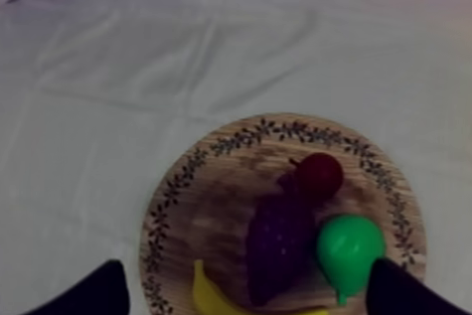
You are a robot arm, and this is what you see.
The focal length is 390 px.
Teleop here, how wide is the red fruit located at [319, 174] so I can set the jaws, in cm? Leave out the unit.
4.8
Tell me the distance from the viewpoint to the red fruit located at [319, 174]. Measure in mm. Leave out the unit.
369
